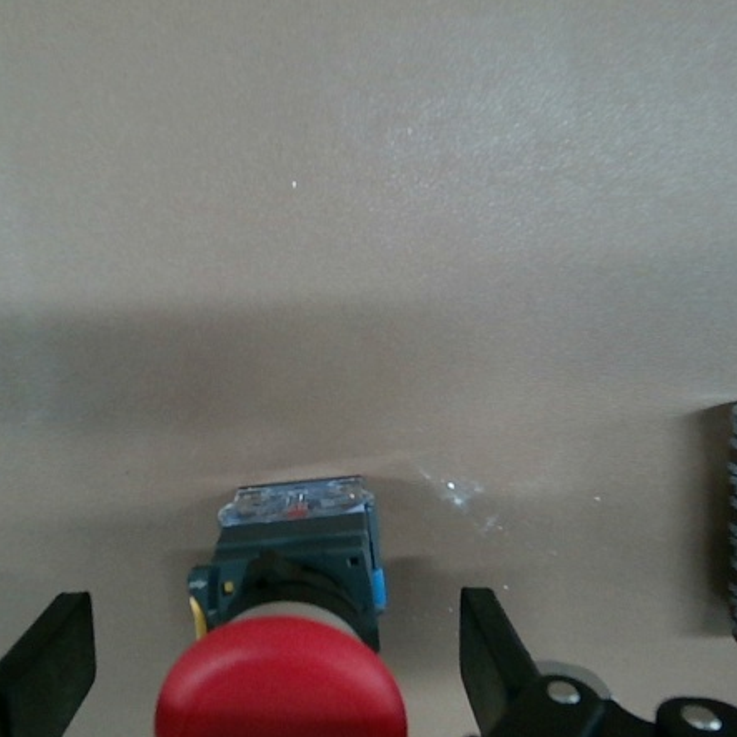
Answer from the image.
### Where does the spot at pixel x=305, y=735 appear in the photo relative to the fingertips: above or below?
below

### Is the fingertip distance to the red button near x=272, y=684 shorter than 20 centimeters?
yep

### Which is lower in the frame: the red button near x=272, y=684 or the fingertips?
the red button near x=272, y=684

